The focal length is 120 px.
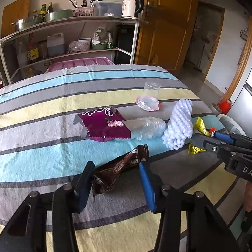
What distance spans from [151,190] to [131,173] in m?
0.053

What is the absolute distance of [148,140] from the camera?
6.18 inches

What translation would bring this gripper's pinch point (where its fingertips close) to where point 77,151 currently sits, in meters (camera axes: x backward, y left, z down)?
(-0.003, 0.046, -0.013)

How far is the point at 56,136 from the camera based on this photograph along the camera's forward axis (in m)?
0.138

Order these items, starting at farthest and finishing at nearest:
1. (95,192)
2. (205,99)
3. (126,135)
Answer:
(205,99) → (126,135) → (95,192)

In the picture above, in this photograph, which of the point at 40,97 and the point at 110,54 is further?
the point at 110,54

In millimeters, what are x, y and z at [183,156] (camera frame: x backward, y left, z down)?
(-148, -81, 40)

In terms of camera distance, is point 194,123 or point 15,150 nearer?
point 15,150

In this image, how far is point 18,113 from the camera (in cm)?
15.4

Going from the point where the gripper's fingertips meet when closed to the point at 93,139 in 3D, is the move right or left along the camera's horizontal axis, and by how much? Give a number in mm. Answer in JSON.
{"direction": "left", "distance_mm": 29}

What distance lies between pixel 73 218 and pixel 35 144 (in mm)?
107

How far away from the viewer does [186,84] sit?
1.658 meters

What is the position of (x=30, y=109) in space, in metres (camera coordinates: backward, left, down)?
(-0.165, 0.173, -0.034)

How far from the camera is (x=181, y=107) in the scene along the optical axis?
0.589 ft

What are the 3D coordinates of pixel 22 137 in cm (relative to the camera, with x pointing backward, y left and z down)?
(-12.5, 15.0, 1.5)

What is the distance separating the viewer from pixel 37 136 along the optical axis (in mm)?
133

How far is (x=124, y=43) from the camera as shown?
0.990m

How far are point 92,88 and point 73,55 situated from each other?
0.968 m

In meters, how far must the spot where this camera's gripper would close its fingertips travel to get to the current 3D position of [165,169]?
0.061

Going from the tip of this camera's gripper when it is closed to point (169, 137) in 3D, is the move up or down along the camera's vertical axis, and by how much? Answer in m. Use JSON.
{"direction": "up", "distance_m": 0.029}

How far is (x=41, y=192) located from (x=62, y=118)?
0.109 metres

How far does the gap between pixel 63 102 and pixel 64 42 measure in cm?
98.8

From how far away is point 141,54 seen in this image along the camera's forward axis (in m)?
1.037

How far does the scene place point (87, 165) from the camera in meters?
0.100

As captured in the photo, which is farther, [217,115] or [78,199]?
[217,115]

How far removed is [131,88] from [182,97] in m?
0.124

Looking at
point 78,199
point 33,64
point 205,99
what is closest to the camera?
point 78,199
